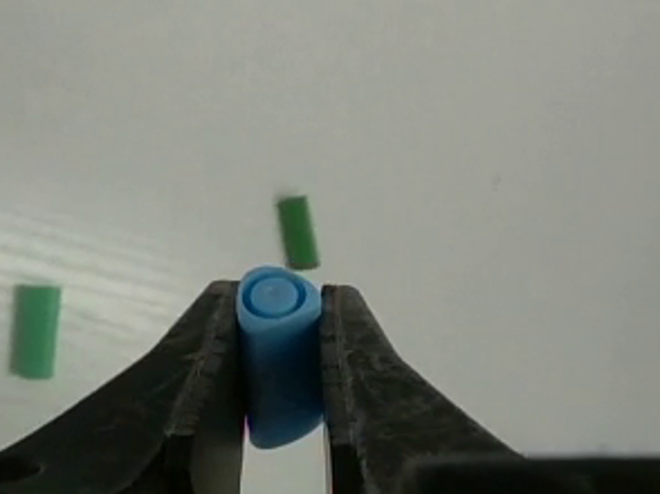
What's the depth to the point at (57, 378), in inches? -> About 11.7 inches.
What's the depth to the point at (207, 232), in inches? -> Looks like 13.4 inches.
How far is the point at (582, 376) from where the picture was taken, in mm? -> The point at (582, 376) sits about 537 millimetres away.
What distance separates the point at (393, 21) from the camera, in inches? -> I'd say 16.1 inches.
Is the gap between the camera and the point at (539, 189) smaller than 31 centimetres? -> No.
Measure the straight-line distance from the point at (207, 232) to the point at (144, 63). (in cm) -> About 6.8 centimetres, straight-line.
